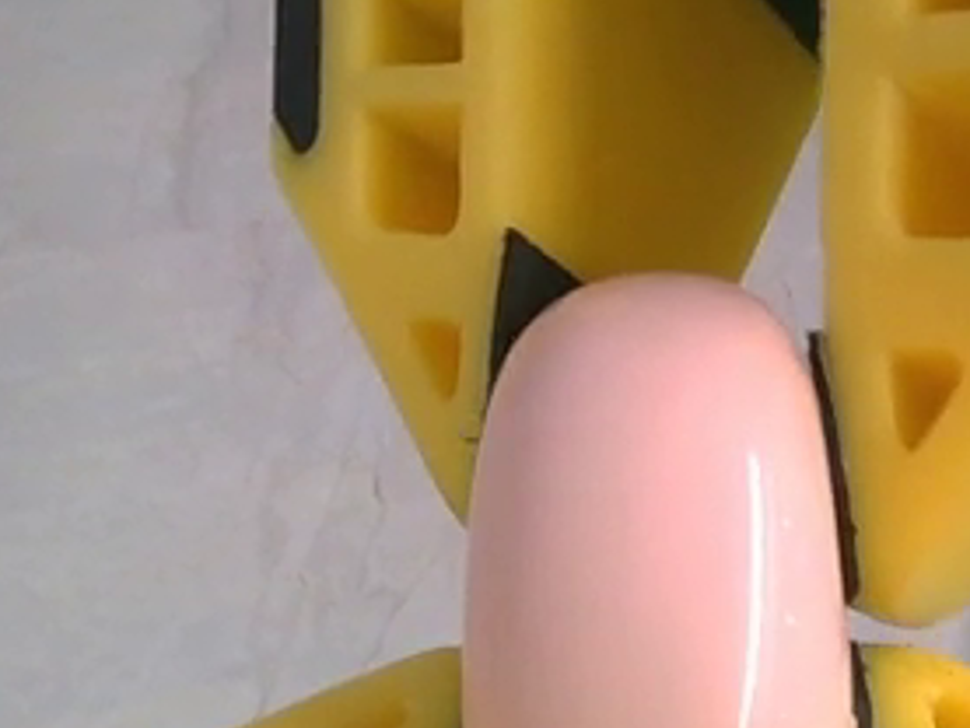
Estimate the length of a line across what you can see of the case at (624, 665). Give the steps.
Real size ≈ 1.9 cm
Opposite edges: (463, 665), (852, 665)
Apparent size = 852 - 463 = 389 px
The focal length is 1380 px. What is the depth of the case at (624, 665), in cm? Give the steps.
Depth = focal length * real size / apparent size = 1380 * 1.9 / 389 = 6.7 cm
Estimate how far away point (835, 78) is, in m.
0.08
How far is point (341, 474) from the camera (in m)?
0.42
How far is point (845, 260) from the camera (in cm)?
8.3
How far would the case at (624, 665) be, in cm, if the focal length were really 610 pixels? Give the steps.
Depth = focal length * real size / apparent size = 610 * 1.9 / 389 = 3.0 cm
